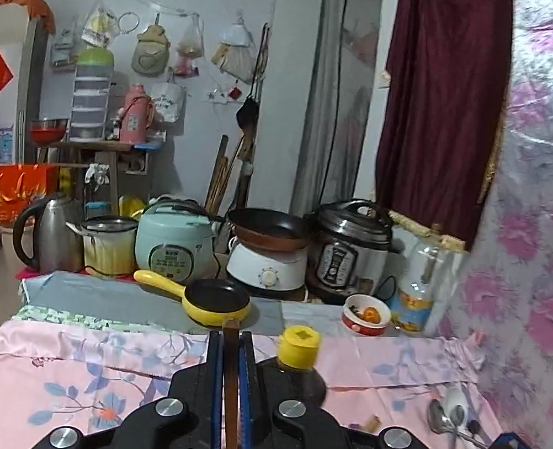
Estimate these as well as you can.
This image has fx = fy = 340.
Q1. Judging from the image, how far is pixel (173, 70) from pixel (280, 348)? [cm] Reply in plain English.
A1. The Euclidean distance from pixel (173, 70) to pixel (280, 348) measures 230.9 centimetres.

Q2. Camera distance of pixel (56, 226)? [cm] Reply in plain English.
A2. Measured from the camera, pixel (56, 226) is 79.0 centimetres away.

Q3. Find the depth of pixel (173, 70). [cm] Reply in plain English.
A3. The depth of pixel (173, 70) is 212.4 centimetres.

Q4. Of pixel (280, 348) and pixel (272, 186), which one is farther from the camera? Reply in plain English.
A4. Of the two, pixel (272, 186) and pixel (280, 348), the farther is pixel (272, 186).

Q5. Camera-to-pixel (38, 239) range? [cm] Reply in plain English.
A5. The depth of pixel (38, 239) is 78.8 centimetres.

